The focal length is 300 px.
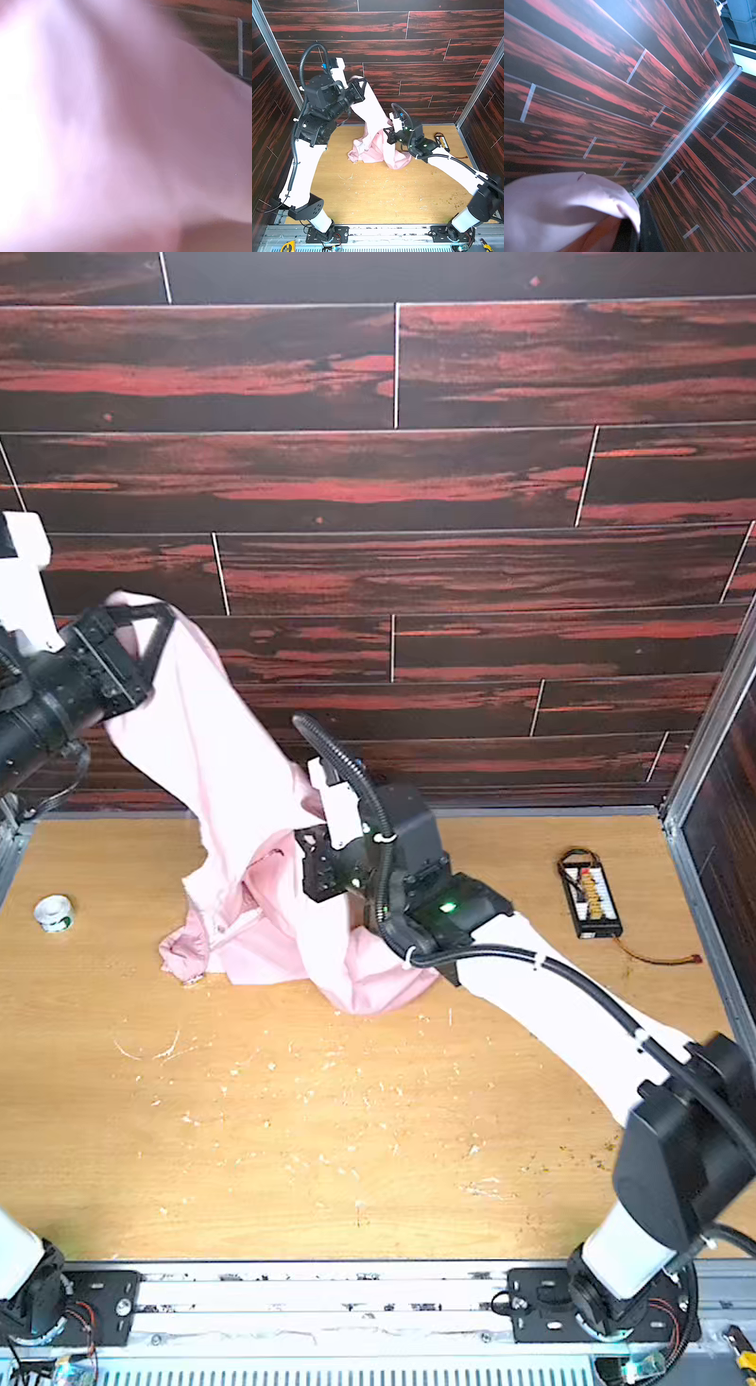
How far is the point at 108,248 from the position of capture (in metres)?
0.111

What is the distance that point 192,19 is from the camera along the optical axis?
1.582 feet

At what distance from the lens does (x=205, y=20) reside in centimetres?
46.6

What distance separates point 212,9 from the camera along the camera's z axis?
0.443 meters
